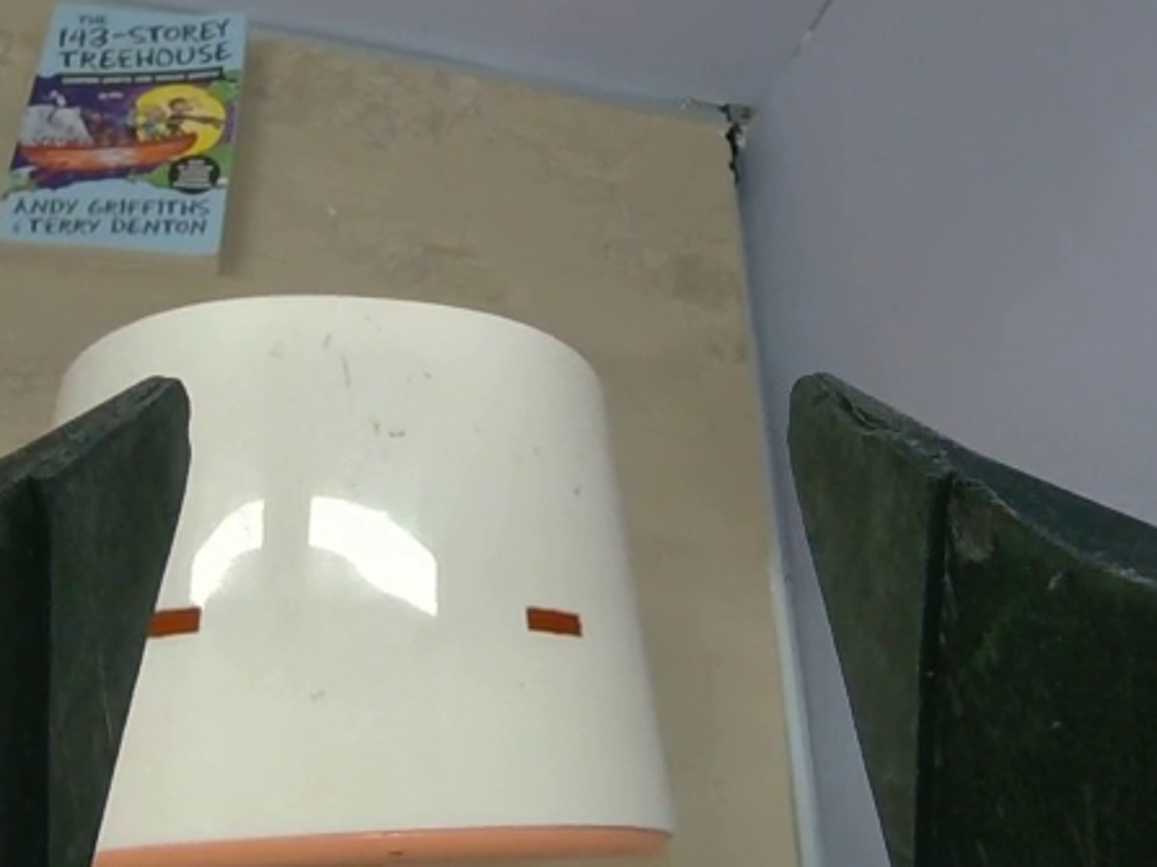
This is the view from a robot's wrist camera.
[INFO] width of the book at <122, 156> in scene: 13cm.
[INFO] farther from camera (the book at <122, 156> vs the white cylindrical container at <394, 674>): The book.
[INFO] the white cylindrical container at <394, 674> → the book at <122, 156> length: 45cm.
